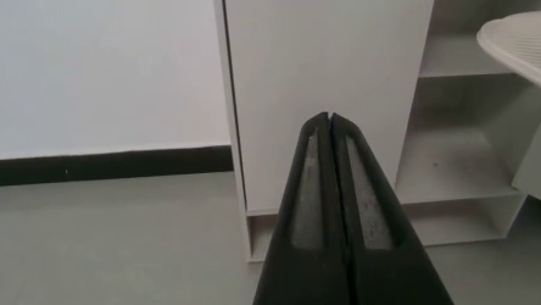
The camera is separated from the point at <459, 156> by 0.690 m.
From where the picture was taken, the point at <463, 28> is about 0.641 m away.
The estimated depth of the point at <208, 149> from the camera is 0.810 m.
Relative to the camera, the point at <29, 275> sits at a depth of 0.698 m.
